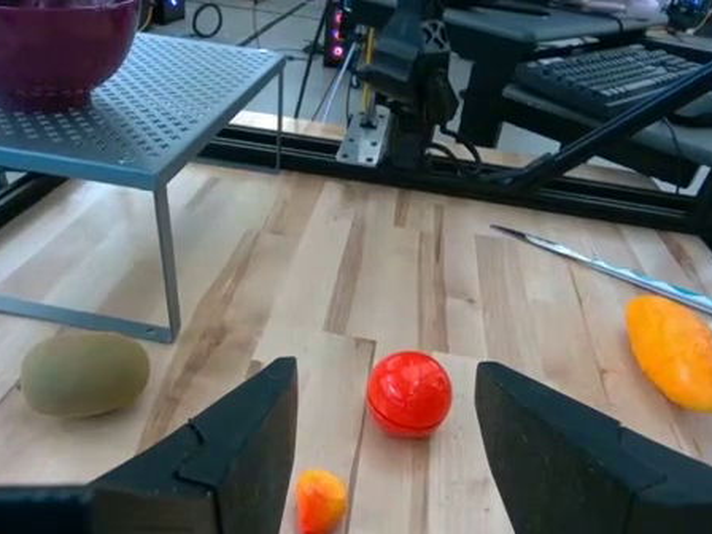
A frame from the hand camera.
**Question:** If the gripper fingers can only open to 100 millimetres, is the brown kiwi narrow enough to fit between them?
**Answer:** yep

**Question:** In the picture, would the brown kiwi be moved right or left to get to the red ball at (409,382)?
**Answer:** right

**Question:** Does the width of the red ball fall short of 100 millimetres?
**Answer:** yep

